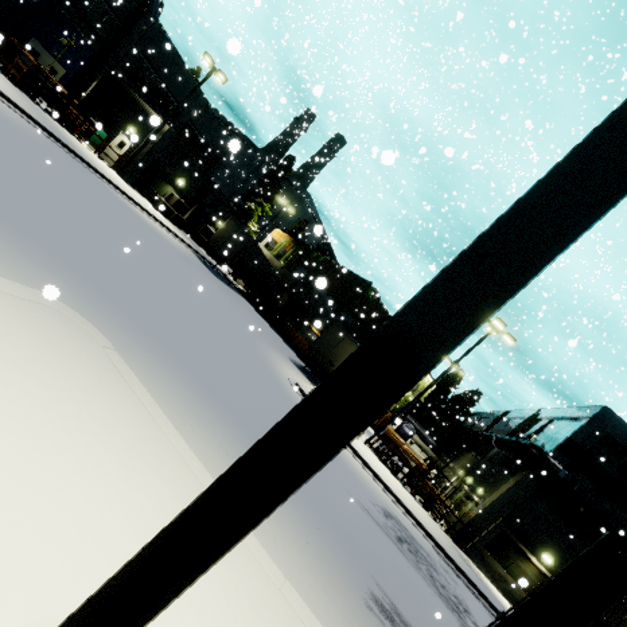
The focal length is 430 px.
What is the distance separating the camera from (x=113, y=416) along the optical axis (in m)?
5.07

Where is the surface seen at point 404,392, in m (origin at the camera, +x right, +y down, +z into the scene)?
(0.24, 0.22, 1.20)

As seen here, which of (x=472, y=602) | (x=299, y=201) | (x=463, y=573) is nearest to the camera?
(x=472, y=602)

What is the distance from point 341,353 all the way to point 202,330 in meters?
16.6

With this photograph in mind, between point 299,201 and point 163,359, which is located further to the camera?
point 299,201

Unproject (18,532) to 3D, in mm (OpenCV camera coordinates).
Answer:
(-2152, 1593, 2798)

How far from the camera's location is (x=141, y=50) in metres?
33.9

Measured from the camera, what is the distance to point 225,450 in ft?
26.1

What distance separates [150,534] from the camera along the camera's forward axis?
393 cm

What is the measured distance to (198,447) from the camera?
7.06m

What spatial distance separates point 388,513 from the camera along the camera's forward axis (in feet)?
53.2

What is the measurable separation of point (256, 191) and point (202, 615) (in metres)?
48.2

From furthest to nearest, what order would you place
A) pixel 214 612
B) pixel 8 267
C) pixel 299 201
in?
pixel 299 201 > pixel 8 267 > pixel 214 612

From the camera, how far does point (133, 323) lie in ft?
30.7

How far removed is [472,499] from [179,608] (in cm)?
2916

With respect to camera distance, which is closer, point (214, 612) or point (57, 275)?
point (214, 612)

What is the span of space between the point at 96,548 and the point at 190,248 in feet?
107

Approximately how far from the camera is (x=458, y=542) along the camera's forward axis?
23951 millimetres

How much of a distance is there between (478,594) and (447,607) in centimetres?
713

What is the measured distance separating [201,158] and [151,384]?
43.5 m

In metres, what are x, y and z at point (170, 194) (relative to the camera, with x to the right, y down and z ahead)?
(-11.61, -9.44, 34.46)

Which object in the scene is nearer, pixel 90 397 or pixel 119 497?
pixel 119 497

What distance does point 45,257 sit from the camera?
8.07 meters
